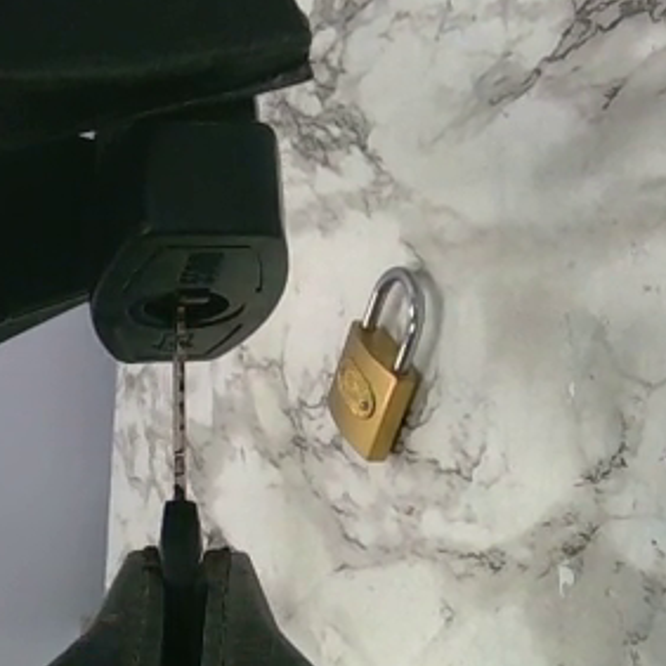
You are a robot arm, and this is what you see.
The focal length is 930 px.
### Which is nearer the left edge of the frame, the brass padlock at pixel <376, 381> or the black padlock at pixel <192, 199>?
the black padlock

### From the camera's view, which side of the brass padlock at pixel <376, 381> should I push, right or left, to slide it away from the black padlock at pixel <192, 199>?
left

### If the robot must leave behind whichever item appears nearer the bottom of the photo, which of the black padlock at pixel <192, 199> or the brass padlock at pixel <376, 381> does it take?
the black padlock

